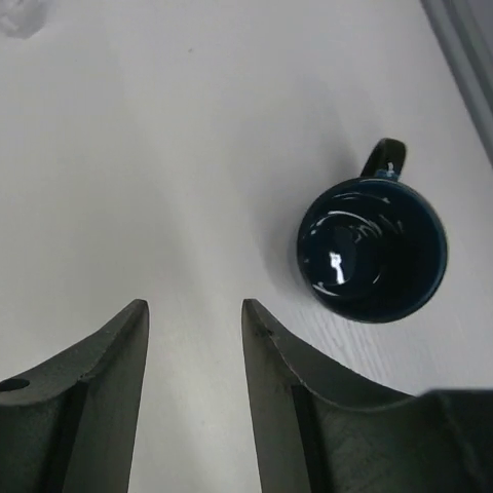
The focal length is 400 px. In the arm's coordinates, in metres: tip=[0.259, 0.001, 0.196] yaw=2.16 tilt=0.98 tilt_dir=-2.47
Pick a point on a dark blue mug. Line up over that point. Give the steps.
Dark blue mug: pixel (372, 247)
Spot straight below the gripper: (222, 298)
Error right in the picture ≈ 0.115 m
Error up in the picture ≈ 0.040 m
Picture right, in the arm's axes = (cos(yaw), sin(yaw)) = (cos(2.16), sin(2.16)) = (-0.556, 0.831)
Picture up, in the arm's axes = (-sin(yaw), cos(yaw)) = (-0.831, -0.556)
Move = error right * picture right + error up * picture up = 0.115 * (-0.556, 0.831) + 0.040 * (-0.831, -0.556) = (-0.097, 0.073) m
Goal = tip + move = (0.259, 0.001) + (-0.097, 0.073) = (0.162, 0.074) m
Distance to move = sqrt((-0.097)^2 + 0.073^2) = 0.121 m
Lined up already (within 0.02 m)? 0.121 >= 0.02, so no
